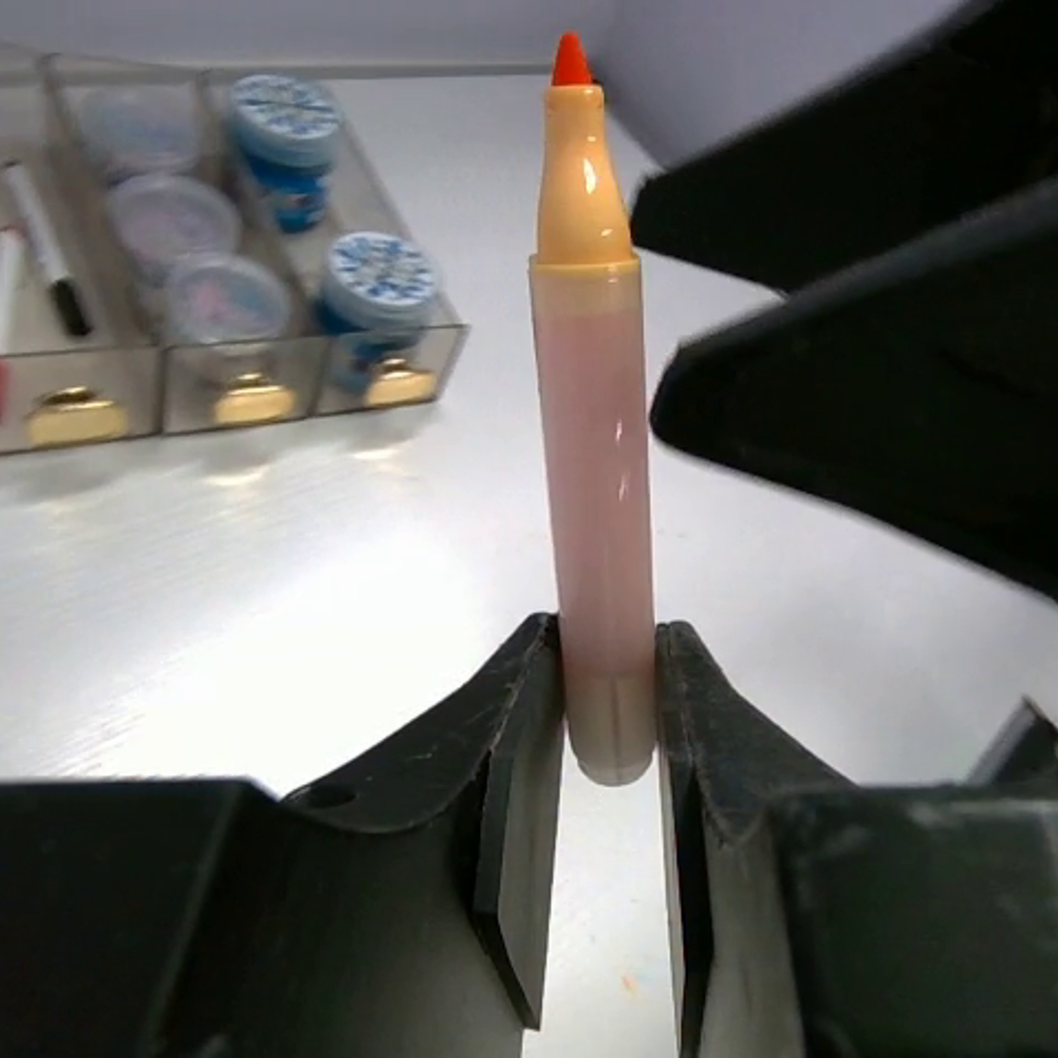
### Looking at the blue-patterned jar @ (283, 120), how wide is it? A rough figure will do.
6 cm, roughly.

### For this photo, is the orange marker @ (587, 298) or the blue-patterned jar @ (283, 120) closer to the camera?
The nearer one is the orange marker.

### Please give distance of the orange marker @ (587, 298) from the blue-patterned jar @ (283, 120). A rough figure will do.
Around 51 cm.

